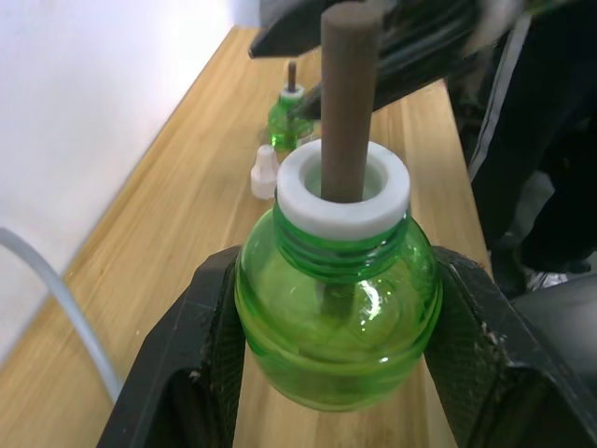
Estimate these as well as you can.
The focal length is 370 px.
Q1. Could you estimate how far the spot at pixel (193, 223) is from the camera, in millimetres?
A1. Close to 261 millimetres.

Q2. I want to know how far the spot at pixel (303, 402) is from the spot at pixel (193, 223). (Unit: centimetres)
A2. Roughly 20.1 centimetres in a straight line.

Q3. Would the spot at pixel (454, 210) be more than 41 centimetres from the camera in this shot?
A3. No.

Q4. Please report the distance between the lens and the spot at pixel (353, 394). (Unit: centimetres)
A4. Looks like 7.2 centimetres.

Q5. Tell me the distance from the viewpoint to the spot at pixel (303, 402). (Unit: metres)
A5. That's 0.078 metres.

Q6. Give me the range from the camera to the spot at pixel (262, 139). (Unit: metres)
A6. I'd estimate 0.332 metres.

